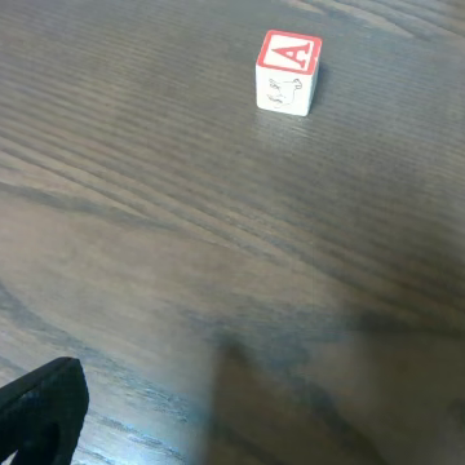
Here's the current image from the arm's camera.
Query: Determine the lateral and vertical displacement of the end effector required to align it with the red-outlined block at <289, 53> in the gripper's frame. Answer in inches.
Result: right by 0.3; up by 2.4
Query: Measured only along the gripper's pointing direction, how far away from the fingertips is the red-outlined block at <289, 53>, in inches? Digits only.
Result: 6.6
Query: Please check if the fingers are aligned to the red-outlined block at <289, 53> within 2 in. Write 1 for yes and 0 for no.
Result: 0
